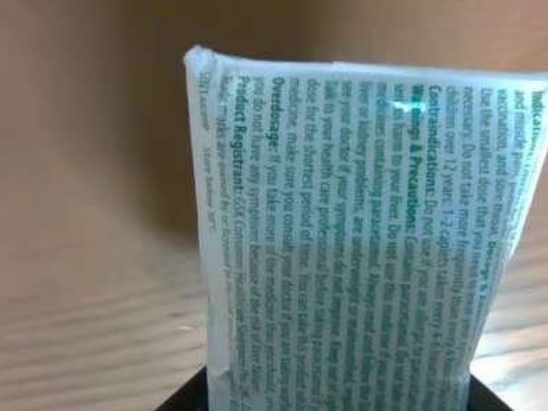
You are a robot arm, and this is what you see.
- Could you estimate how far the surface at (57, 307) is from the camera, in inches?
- Roughly 6.5 inches
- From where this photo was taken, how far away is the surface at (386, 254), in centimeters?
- Roughly 6.0 centimeters
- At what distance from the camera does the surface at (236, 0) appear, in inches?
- Roughly 5.7 inches
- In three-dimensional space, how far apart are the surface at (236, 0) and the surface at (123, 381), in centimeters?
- Roughly 13.6 centimeters
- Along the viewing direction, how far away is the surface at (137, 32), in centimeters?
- Roughly 14.7 centimeters
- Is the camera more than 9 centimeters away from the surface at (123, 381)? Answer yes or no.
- Yes
